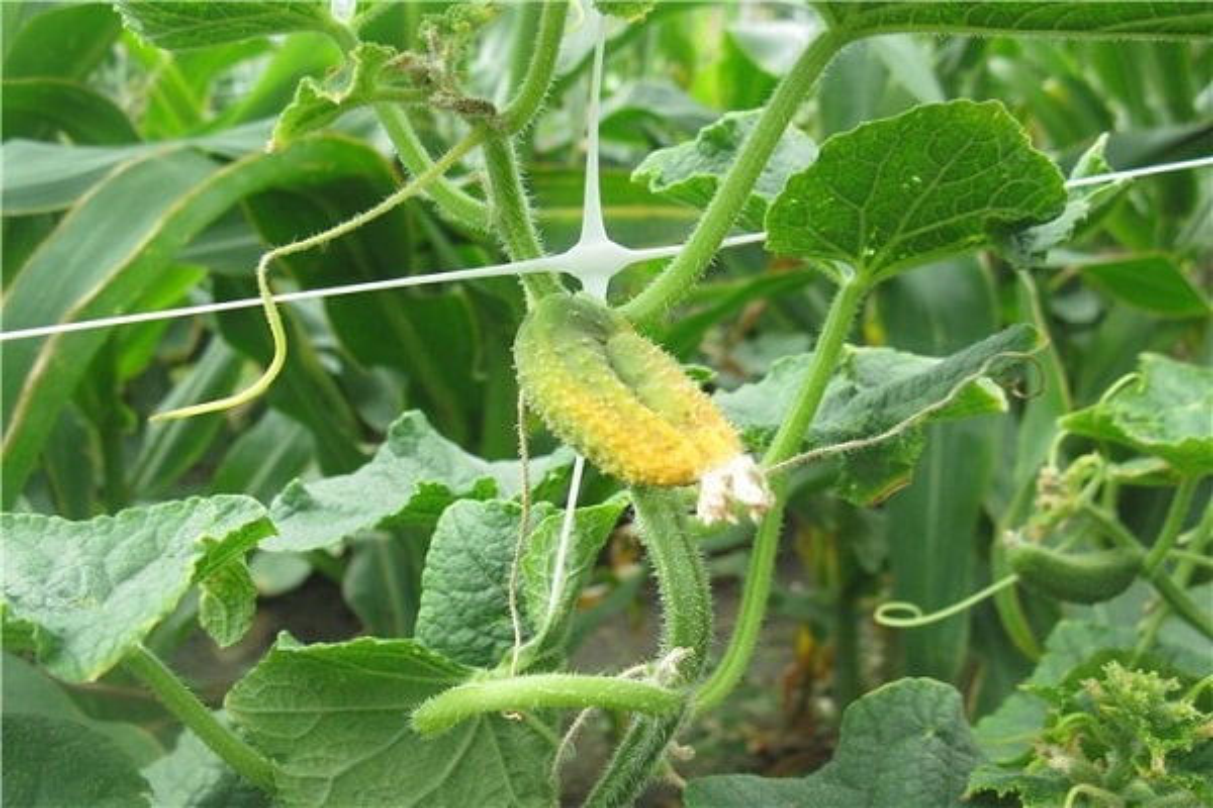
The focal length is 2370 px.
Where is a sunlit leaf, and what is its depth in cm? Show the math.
Location: (914, 190)
Edges: (767, 227), (1046, 158)
Apparent size = √((1046 − 767)² + (227 − 158)²) = 287 px
Actual size ≈ 7.5 cm
Distance from the camera = focal length × actual size ÷ apparent size = 2370 × 7.5 ÷ 287 = 61.9 cm
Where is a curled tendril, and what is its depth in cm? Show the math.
Location: (300, 249)
Edges: (174, 419), (478, 128)
Apparent size = √((478 − 174)² + (419 − 128)²) = 421 px
Actual size ≈ 10.3 cm
Distance from the camera = focal length × actual size ÷ apparent size = 2370 × 10.3 ÷ 421 = 58.0 cm
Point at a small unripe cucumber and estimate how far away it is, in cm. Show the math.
Location: (617, 394)
Edges: (524, 320), (714, 467)
Apparent size = √((714 − 524)² + (467 − 320)²) = 240 px
Actual size ≈ 5.5 cm
Distance from the camera = focal length × actual size ÷ apparent size = 2370 × 5.5 ÷ 240 = 54.3 cm
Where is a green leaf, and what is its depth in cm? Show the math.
Location: (878, 407)
Edges: (744, 431), (1032, 346)
Apparent size = √((1032 − 744)² + (431 − 346)²) = 300 px
Actual size ≈ 8.8 cm
Distance from the camera = focal length × actual size ÷ apparent size = 2370 × 8.8 ÷ 300 = 69.5 cm
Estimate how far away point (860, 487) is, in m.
0.705
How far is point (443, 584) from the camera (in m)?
0.646
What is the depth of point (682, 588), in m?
0.594
